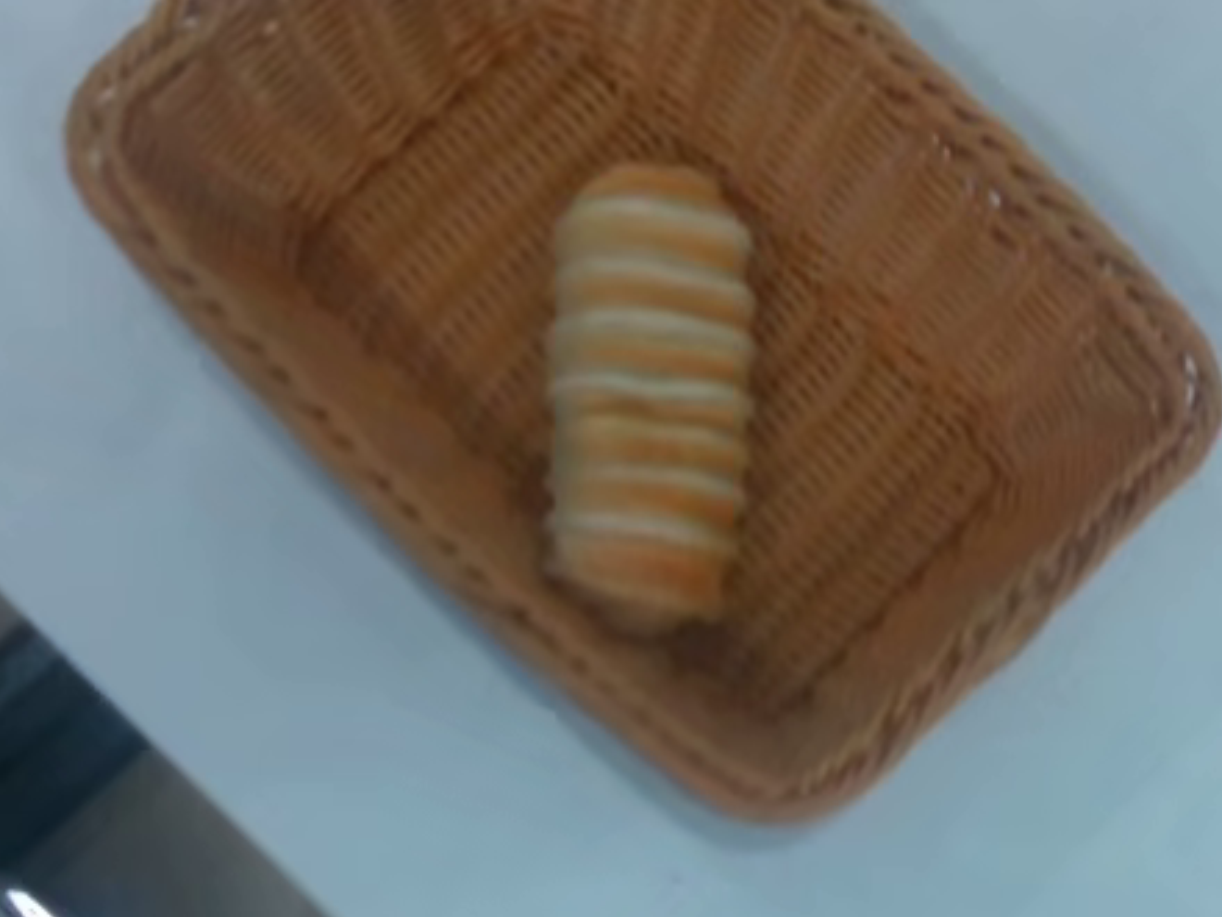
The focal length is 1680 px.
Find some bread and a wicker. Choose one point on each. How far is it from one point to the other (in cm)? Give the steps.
Bread: pixel (651, 343), depth ≈ 50.5 cm
Wicker: pixel (340, 173), depth ≈ 55.3 cm
Difference across the image ≈ 12.1 cm
Depth difference = 55.3 - 50.5 = 4.8 cm
Straight-line distance = sqrt(difference across the image^2 + depth difference^2) = sqrt(12.1^2 + 4.8^2) = 13.0 cm
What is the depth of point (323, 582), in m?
0.549
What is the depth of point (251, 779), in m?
0.538
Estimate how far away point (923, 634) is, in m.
0.499
